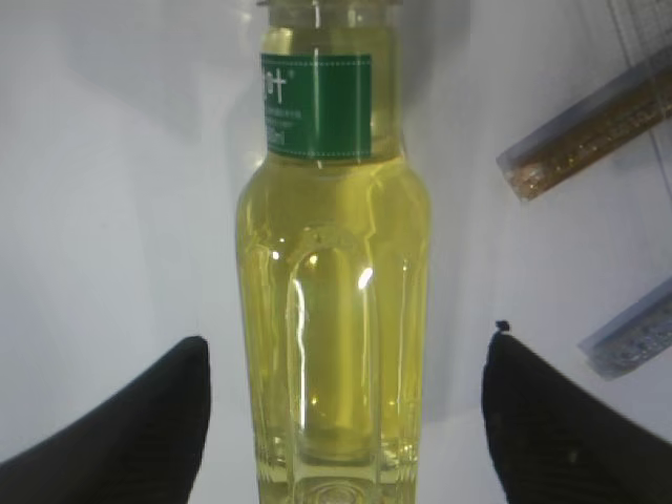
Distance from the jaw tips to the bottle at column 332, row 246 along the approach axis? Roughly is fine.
Roughly 0.03 meters.

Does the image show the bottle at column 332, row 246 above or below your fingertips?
Above.

